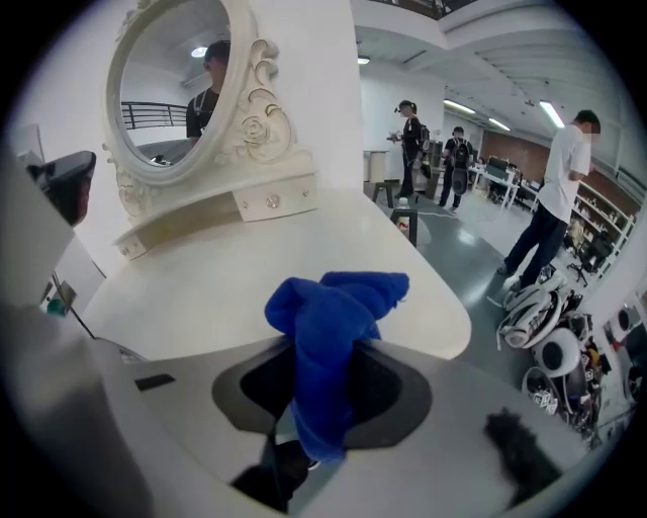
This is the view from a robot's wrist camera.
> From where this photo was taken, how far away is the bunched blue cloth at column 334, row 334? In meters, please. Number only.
0.080
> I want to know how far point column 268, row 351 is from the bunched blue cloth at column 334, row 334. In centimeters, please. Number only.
3.8
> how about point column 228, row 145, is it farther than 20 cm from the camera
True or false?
true
